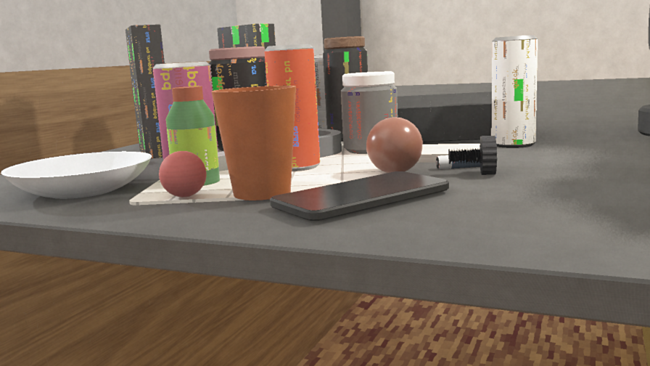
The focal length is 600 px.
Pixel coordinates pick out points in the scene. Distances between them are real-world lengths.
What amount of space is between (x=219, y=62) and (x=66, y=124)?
41.8 cm

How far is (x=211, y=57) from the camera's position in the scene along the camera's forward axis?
800mm

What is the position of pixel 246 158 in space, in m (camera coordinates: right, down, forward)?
(-0.068, -0.021, 0.517)

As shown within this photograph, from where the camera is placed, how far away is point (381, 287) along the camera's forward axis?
37.8 cm

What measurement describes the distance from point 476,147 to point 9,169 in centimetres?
50.9

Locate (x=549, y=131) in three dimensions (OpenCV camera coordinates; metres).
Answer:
(0.321, -0.073, 0.856)

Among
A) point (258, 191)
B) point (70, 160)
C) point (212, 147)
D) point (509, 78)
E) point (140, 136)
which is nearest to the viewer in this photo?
point (258, 191)

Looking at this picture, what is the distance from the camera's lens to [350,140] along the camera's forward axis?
738mm

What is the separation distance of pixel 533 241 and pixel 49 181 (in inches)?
16.66

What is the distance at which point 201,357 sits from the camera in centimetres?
145.0

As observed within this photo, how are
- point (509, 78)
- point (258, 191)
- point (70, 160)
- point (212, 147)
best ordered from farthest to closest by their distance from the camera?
point (509, 78) → point (70, 160) → point (212, 147) → point (258, 191)

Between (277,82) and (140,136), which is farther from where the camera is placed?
(140,136)

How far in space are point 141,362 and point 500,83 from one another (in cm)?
93.9

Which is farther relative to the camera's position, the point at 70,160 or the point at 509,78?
the point at 509,78

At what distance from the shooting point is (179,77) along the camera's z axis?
68.0 cm

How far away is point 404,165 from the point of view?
588 millimetres

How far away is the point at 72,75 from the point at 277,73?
59.5 cm

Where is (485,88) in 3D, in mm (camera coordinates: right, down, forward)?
(488, -287, 1817)

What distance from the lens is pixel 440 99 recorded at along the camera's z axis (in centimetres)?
89.3

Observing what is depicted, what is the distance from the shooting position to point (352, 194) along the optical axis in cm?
49.4

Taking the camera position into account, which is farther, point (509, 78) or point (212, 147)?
point (509, 78)

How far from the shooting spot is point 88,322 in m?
1.119

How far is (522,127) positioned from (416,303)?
1.716 metres
